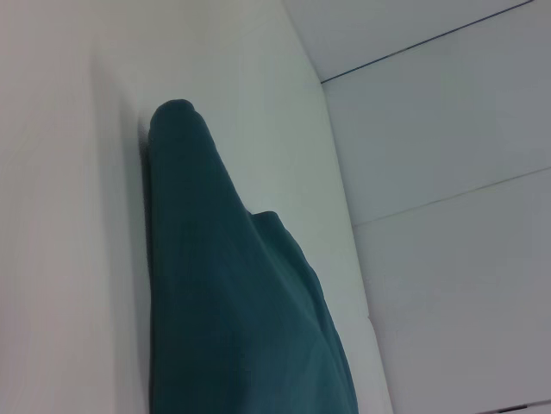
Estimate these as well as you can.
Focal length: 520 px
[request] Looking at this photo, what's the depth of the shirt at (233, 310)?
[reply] About 27.3 cm
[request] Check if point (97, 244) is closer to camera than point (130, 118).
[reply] Yes
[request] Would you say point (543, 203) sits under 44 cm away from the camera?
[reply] No
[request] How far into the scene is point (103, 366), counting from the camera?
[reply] About 23.4 cm
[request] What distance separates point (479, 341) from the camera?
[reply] About 84.6 cm
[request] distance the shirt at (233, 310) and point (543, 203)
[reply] About 79.1 cm
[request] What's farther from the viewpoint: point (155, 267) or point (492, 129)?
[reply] Point (492, 129)
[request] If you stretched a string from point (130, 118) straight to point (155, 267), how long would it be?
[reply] About 9.8 cm
